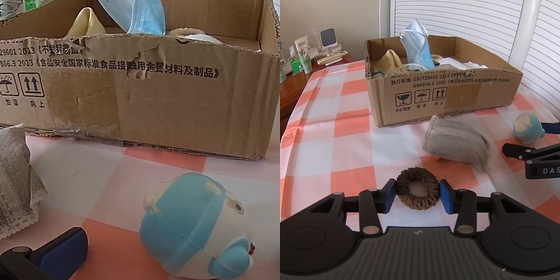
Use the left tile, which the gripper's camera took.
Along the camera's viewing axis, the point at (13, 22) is 28.1 centimetres out.
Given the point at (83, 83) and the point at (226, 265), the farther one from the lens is the point at (83, 83).
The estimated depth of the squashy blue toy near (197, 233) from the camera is 11.0 centimetres.
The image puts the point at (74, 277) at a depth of 13.8 centimetres.
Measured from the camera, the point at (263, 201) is 16.6 centimetres away.
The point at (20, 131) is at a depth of 20.4 centimetres.
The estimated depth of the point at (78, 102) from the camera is 20.5 centimetres.
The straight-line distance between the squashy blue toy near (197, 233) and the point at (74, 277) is 7.0 centimetres.
